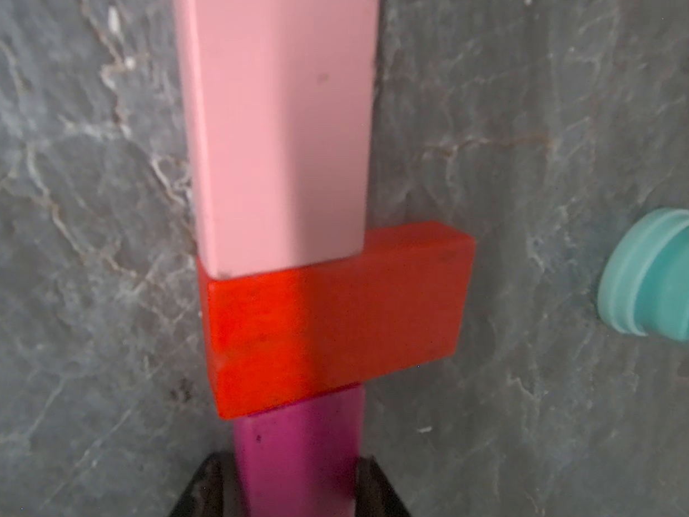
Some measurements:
> Would the gripper have to move left or right to meet the teal hourglass?
right
> Which side of the fingers is the red block located at (x=334, y=326) on, and how far over (millimetres)? No need to be exact. Just the number. Count left as positive.
-7
> Are the jaws nearer the magenta block located at (x=300, y=505) or the long pink block located at (x=282, y=100)?
magenta block
> In the eye-in-hand camera, how far vertically is the red block located at (x=334, y=326) from the gripper's approach line (millimetres)? No need to be exact. Just the number. Use signs: + is down.
-44
> How much reach is still needed along the approach axis to get level with the teal hourglass (millimetres)? No need to be exact. Just the number.
40
